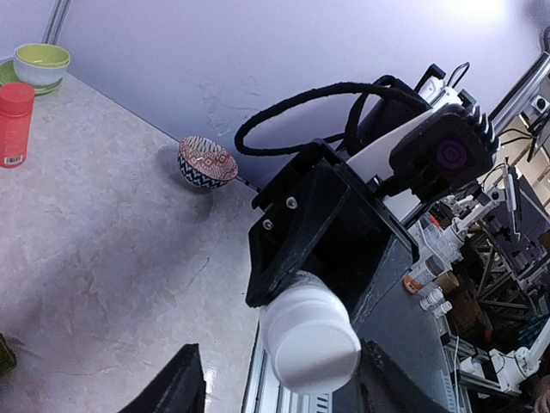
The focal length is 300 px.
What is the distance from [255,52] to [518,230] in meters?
0.688

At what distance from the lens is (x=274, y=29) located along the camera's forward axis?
0.544 m

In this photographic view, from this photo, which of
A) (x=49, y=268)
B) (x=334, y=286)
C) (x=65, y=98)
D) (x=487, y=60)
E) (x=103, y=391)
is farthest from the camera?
(x=487, y=60)

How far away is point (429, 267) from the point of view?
686 mm

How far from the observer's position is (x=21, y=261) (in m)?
0.247

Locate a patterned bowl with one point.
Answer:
(208, 161)

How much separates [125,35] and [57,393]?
68.9 cm

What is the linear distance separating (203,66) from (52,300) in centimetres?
53.5

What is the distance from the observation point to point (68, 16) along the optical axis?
530 mm

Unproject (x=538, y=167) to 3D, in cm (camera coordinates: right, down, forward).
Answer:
(373.4, -56.3, 316.1)

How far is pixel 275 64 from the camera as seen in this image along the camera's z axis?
0.583m

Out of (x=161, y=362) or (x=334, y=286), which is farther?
(x=161, y=362)

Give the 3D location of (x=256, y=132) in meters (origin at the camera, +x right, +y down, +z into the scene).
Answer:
(-0.043, -0.164, 0.662)

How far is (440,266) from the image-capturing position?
694 mm

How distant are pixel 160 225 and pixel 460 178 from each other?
389mm

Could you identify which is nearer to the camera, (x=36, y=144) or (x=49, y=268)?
(x=49, y=268)

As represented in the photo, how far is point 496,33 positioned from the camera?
46.9 cm

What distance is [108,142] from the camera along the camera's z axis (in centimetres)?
46.9
